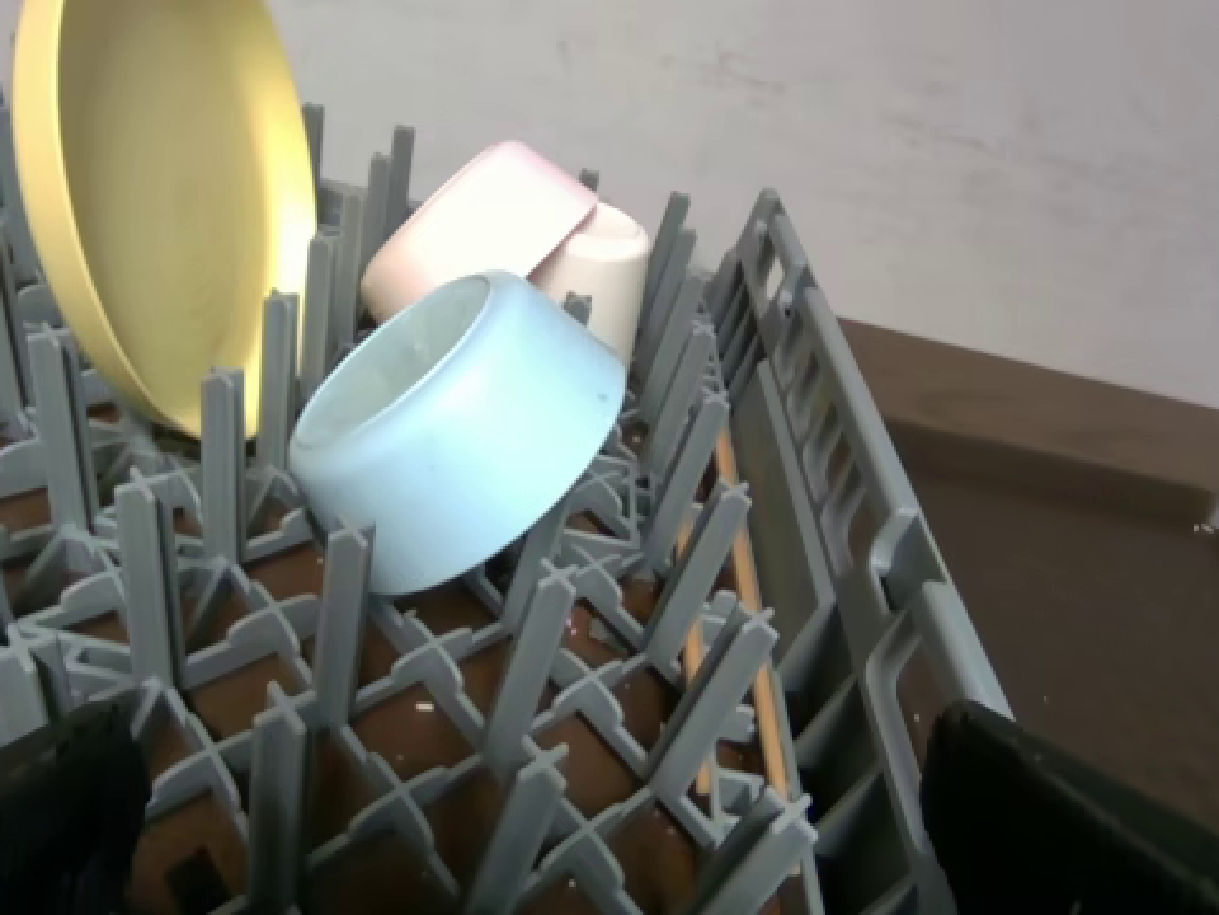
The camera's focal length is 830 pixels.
**Would a 5 cm slot accommodate the blue bowl located at (463, 418) widthwise?**
no

